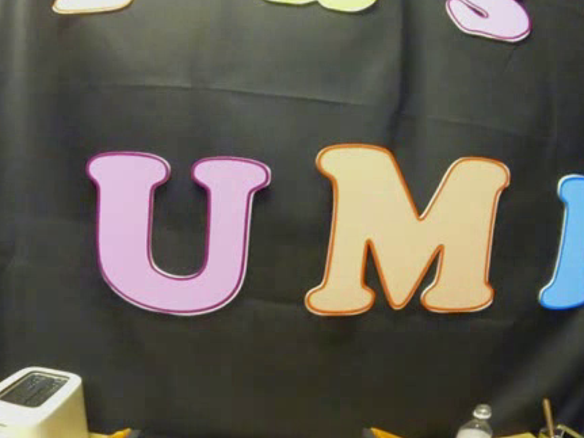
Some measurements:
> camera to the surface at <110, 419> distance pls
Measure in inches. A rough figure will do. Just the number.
27
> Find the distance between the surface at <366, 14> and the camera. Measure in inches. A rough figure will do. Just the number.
28
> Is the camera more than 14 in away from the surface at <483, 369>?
Yes
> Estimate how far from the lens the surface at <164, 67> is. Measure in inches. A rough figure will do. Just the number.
28
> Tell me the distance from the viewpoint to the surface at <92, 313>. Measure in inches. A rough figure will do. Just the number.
27
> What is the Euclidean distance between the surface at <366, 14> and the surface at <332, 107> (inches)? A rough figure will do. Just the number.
9
